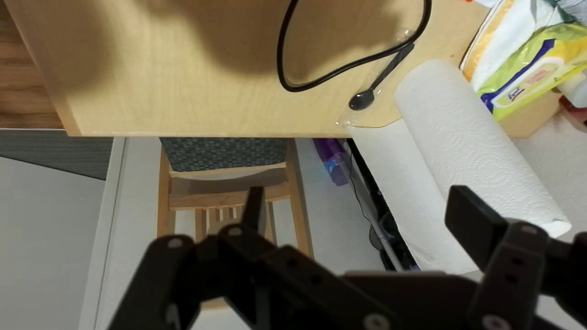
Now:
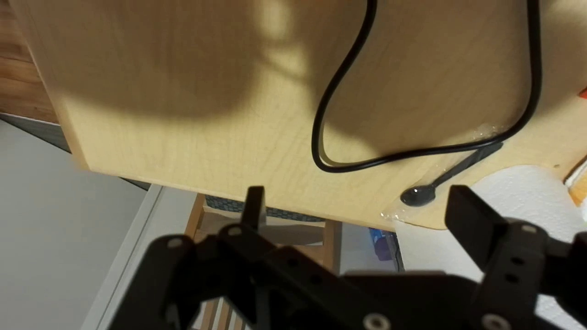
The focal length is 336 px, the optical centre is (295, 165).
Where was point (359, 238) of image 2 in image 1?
[317, 170]
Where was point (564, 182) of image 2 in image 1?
[459, 67]
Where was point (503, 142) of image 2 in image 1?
[414, 43]
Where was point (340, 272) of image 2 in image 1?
[307, 203]
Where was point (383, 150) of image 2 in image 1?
[331, 65]
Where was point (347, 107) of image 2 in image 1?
[299, 34]
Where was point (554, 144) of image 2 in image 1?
[447, 38]
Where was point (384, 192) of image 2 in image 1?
[337, 102]
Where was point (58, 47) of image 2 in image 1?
[47, 19]
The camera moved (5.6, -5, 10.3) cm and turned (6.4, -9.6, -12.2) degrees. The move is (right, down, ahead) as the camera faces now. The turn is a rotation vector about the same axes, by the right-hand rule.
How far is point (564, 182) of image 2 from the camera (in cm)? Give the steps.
In image 1: (459, 67)
Lens distortion: small
With the camera's turn undone = (459, 67) rotated by (-6.4, 9.6, 12.2) degrees = (546, 144)
Disparity in y = 144 - 182 = -38 px
Pixels from centre = 144 - 165 = -21 px
Depth = (focal length × move down - pixels from centre × move ahead) / disparity = (336 × (-5) - (-21) × 10.3) / (-38) = (-1680 - (-216.3)) / (-38) = -1463.7 / (-38) = 38.5 cm
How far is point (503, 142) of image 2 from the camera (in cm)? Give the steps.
In image 1: (414, 43)
Lens distortion: small
With the camera's turn undone = (414, 43) rotated by (-6.4, 9.6, 12.2) degrees = (498, 111)
Disparity in y = 111 - 142 = -31 px
Pixels from centre = 111 - 165 = -54 px
Depth = (focal length × move down - pixels from centre × move ahead) / disparity = (336 × (-5) - (-54) × 10.3) / (-31) = (-1680 - (-556.2)) / (-31) = -1123.8 / (-31) = 36.3 cm
